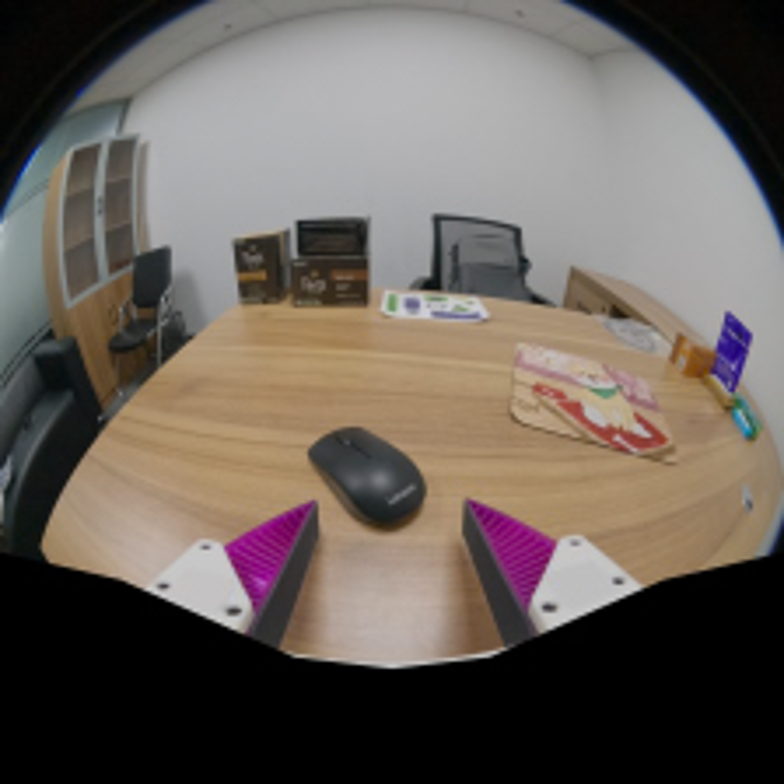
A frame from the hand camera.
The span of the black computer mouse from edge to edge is 2.3 inches.
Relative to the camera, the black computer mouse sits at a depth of 8.7 inches.
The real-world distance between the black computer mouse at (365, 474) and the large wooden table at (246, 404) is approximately 7.2 inches.
